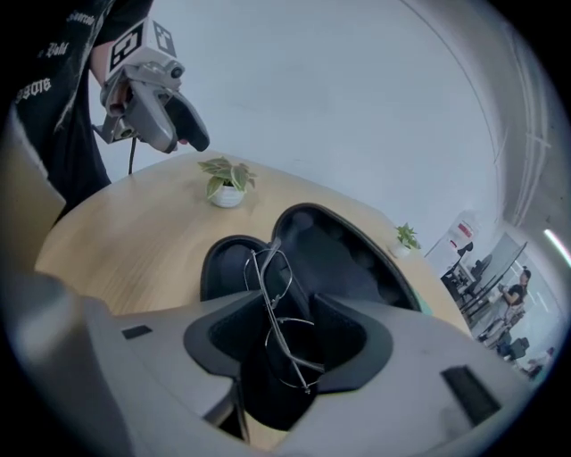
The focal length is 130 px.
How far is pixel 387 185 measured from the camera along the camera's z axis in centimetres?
69.1

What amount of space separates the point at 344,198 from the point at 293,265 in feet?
1.839

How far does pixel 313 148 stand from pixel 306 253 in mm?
614

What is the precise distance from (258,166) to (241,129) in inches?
8.28

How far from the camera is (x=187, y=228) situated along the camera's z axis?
0.508 feet

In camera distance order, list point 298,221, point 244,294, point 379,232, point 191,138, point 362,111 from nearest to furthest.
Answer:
point 244,294 → point 298,221 → point 191,138 → point 379,232 → point 362,111

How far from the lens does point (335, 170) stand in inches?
25.38

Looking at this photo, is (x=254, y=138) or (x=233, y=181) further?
(x=254, y=138)

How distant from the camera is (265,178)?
412 mm

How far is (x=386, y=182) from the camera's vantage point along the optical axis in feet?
2.238

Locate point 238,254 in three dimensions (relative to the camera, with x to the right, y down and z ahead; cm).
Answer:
(-4.6, 2.9, 12.5)

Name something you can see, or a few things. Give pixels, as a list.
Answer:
- glasses (272, 304)

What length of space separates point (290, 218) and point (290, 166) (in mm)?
570

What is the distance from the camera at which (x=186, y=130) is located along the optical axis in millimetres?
144

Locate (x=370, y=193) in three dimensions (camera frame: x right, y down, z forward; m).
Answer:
(0.513, -0.192, 0.722)

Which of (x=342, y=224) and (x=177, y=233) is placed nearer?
(x=342, y=224)

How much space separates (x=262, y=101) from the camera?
0.453 meters

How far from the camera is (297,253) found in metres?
0.125
